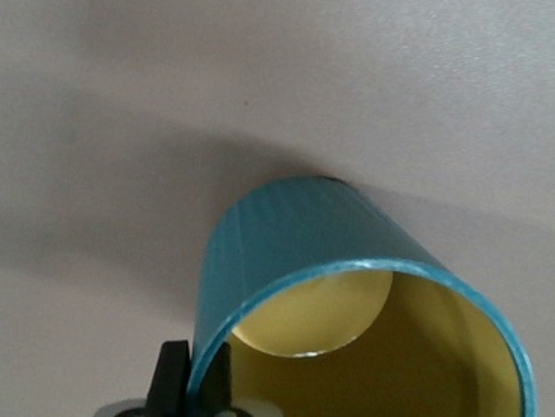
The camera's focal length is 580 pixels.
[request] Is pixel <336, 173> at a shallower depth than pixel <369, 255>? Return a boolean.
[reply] false
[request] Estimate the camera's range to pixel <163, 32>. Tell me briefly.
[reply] Around 19.9 cm.
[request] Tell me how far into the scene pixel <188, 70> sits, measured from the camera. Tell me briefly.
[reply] 20.4 cm.
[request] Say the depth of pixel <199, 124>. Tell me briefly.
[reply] Close to 21.0 cm.
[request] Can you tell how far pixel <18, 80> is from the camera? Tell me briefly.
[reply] Close to 20.7 cm.
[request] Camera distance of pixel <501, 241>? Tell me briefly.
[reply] I'd estimate 22.1 cm.
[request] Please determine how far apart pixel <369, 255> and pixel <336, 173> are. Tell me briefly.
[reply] I'd say 8.7 cm.
